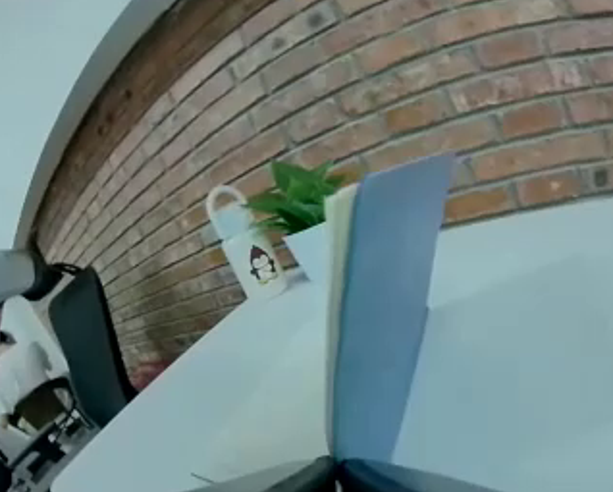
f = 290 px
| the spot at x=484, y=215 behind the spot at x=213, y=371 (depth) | 137 millimeters |
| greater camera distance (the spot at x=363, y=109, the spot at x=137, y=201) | the spot at x=137, y=201 |
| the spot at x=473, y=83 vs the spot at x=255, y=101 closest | the spot at x=473, y=83 |
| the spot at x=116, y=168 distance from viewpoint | 890 millimeters |
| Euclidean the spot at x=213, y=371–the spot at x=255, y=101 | 542 millimeters |
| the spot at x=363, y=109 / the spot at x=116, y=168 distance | 804 millimeters |
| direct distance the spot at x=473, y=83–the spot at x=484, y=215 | 231 millimeters |
